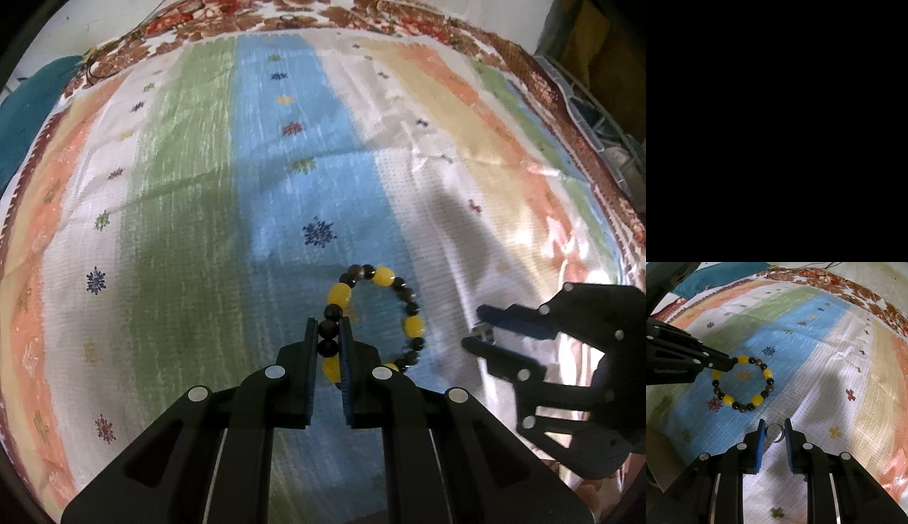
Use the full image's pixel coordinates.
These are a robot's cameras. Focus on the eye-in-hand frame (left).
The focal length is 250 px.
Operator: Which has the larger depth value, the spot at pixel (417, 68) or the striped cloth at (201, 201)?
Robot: spot at pixel (417, 68)
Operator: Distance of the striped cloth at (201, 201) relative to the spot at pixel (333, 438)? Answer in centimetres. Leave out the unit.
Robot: 18.7
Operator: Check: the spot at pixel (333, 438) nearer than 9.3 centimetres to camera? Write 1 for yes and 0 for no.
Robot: 0
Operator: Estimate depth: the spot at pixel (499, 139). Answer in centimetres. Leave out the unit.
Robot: 25.3
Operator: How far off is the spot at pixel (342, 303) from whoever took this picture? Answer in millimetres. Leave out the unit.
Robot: 130
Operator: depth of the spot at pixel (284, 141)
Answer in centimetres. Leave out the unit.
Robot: 19.6
